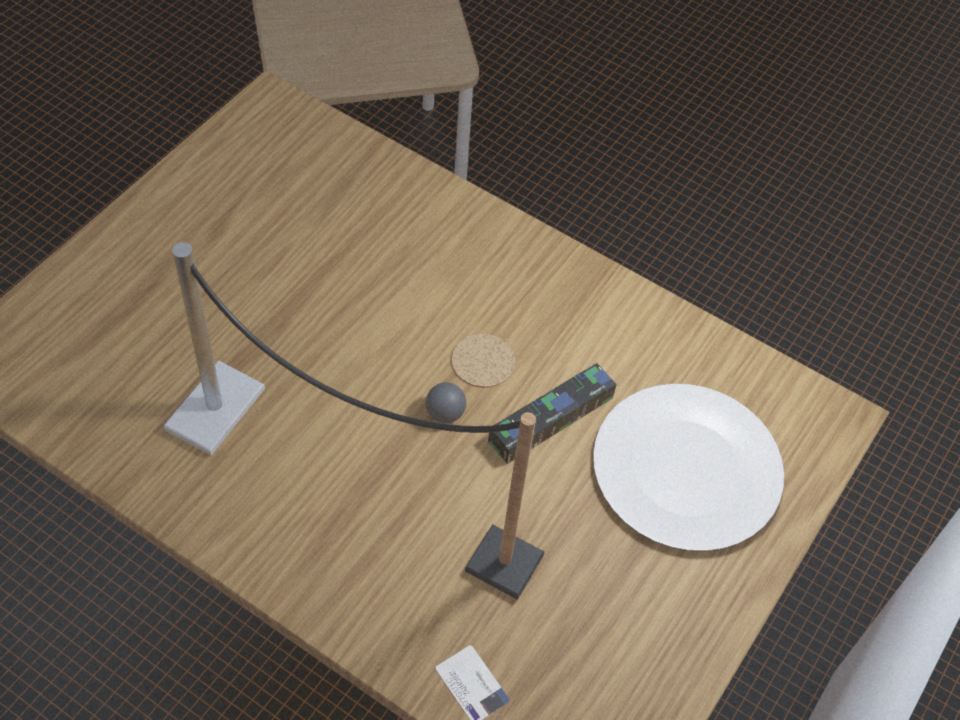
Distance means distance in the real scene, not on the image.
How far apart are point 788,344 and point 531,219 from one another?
1.096m

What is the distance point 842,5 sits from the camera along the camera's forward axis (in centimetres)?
358.2

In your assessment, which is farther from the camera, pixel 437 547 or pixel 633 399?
pixel 633 399

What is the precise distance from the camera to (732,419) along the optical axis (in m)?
1.818

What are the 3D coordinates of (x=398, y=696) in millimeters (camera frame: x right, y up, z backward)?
(-99, -409, -1577)

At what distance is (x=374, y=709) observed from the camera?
2.384m

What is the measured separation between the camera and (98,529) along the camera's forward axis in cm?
255.8

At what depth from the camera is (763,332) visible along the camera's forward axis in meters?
2.926

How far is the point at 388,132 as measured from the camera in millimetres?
3212

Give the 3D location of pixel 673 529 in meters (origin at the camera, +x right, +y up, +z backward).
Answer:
(0.256, -0.224, -1.715)

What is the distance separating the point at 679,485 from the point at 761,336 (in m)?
1.234

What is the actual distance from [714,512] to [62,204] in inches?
74.93

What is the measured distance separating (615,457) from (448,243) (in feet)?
1.453

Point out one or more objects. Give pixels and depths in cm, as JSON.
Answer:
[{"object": "box", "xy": [557, 409], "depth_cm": 177.9}, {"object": "plate", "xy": [688, 467], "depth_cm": 177.8}]

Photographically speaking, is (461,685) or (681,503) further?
(681,503)

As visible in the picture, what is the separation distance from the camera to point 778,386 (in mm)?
1868

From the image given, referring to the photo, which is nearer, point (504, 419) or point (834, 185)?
point (504, 419)

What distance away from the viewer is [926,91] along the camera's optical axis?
3.405 metres
